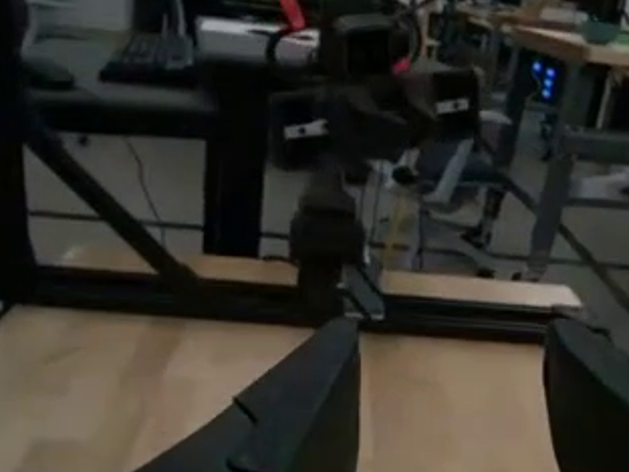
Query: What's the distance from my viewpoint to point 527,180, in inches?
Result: The depth is 110.5in.
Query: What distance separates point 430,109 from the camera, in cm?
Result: 51.6cm from the camera.
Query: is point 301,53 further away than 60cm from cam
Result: Yes.
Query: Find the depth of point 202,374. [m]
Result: That's 0.697m.
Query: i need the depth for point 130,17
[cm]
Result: Roughly 551.7cm from the viewpoint.
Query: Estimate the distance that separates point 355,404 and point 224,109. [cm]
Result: The distance is about 96.2cm.
